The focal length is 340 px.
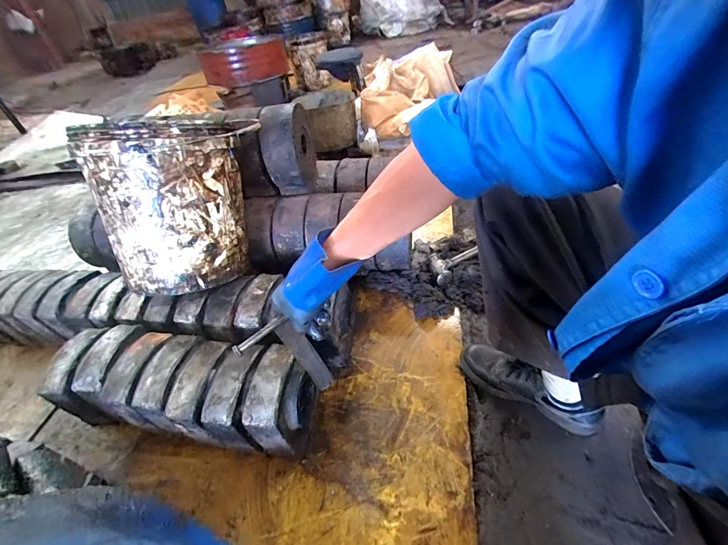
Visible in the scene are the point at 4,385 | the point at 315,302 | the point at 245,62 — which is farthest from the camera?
the point at 245,62

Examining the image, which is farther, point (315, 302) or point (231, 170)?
point (231, 170)

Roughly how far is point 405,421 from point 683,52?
0.650m

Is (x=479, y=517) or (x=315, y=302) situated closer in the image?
(x=315, y=302)

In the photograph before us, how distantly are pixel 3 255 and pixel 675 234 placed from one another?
1825mm

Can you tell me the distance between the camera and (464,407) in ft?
2.257

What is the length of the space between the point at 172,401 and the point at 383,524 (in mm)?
407

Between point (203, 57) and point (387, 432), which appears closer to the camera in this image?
point (387, 432)

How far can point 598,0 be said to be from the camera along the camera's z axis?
9.25 inches

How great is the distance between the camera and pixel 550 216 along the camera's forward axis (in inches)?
17.25

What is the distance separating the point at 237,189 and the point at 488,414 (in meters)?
0.712

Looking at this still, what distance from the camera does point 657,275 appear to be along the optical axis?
215 millimetres

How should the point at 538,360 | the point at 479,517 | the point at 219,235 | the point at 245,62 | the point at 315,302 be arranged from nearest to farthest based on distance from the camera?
1. the point at 315,302
2. the point at 479,517
3. the point at 538,360
4. the point at 219,235
5. the point at 245,62

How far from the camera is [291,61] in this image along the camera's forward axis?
227.0 cm

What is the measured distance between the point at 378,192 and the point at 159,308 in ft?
1.941

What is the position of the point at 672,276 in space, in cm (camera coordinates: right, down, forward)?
(18.7, 0.2, 20.8)

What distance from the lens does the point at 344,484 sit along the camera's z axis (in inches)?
24.23

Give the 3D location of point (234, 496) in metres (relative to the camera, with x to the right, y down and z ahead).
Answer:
(-0.232, 0.402, 0.617)

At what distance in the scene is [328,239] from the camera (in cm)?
46.1

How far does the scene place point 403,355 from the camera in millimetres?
791

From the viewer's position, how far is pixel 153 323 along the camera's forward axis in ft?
2.436

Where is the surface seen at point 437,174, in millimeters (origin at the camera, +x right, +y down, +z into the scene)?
(83, -110, 386)

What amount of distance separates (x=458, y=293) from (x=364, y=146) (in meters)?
0.808
